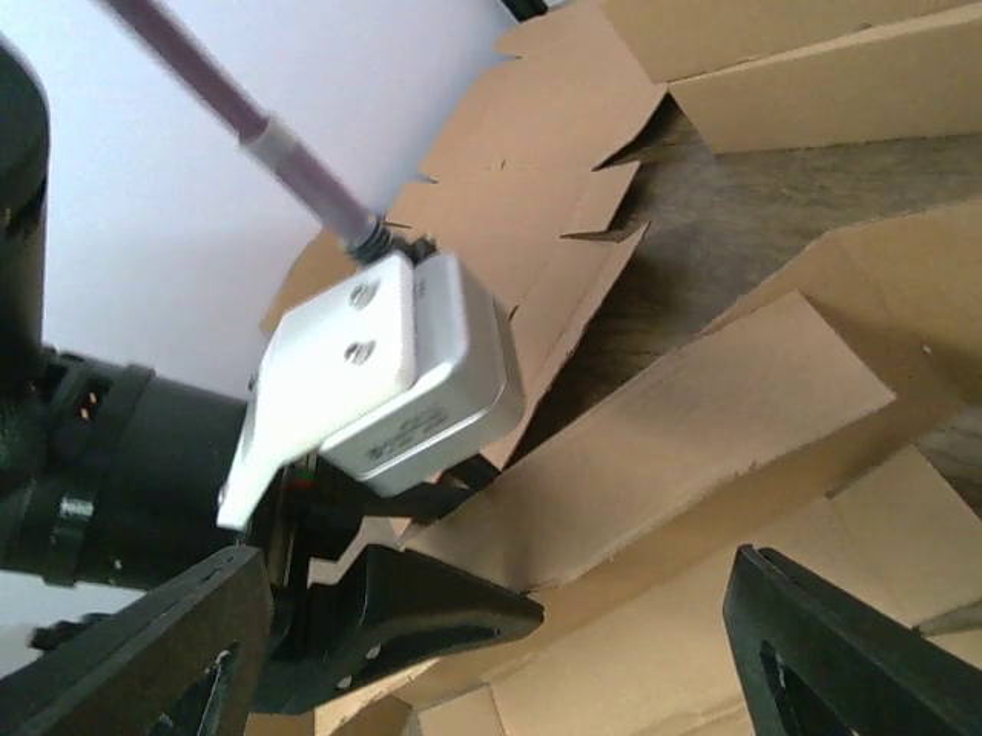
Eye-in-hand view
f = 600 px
Q: sideways + vertical offset from gripper axis to the cardboard at column 898, row 80
Options: 0.18 m to the left / 0.08 m up | 0.18 m to the right / 0.08 m up | 0.18 m to the left / 0.08 m down | 0.18 m to the right / 0.08 m down
A: 0.18 m to the right / 0.08 m up
